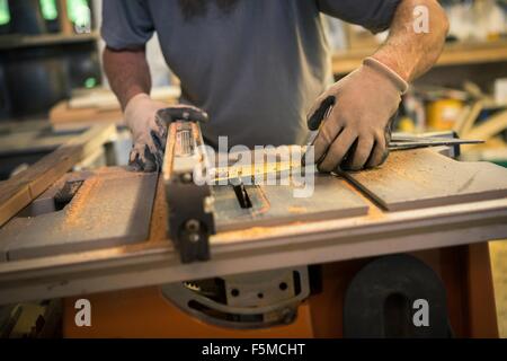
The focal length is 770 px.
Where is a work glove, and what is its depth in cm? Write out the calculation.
Location: (356, 117)
Edges: (326, 172), (385, 65)
Size in pixels = √((385 - 326)² + (172 - 65)²) = 122 px
Real size ≈ 18.0 cm
Distance from the camera = focal length × real size / size in pixels = 770 × 18.0 / 122 = 113.6 cm
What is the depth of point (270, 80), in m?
1.499
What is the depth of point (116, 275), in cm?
95.8
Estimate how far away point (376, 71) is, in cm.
114.9
